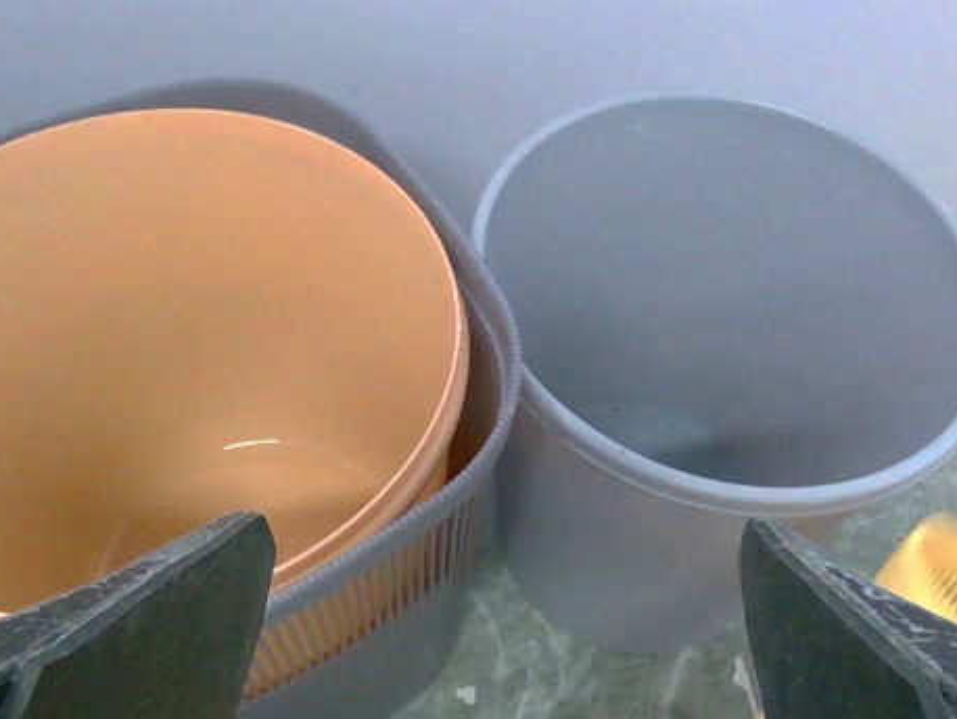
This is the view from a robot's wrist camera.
How much reach is still needed along the approach axis to get level with the grey ribbed basket located at (345, 669)? Tell me briefly.
Answer:
Around 8.6 cm to go.
To get my fingers lined up with the grey ribbed basket located at (345, 669), which way and how far do I move sideways? Tell me briefly.
Answer:
Something like 8.0 cm left.
gripper to the orange plastic tub located at (115, 335): go left or go right? Tell me briefly.
Answer:
Hmm, left.
What is the fingertip distance to the grey round plastic bin located at (742, 293)? Tell me briefly.
Answer:
43.4 cm from the fingertips.
